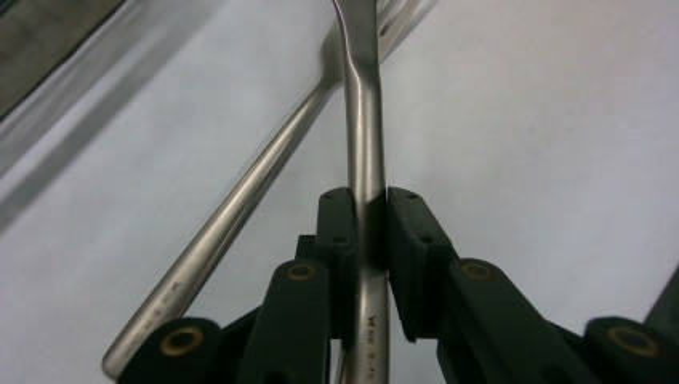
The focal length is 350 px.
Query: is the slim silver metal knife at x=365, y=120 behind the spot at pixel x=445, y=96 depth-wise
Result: no
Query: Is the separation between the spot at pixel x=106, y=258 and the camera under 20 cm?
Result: yes
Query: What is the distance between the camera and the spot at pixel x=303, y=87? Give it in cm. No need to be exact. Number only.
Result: 14
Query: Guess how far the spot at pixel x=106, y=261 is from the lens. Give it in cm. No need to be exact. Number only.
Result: 12
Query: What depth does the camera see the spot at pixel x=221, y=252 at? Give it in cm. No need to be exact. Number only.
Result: 13
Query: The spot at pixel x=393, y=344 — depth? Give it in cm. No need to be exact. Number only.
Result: 13
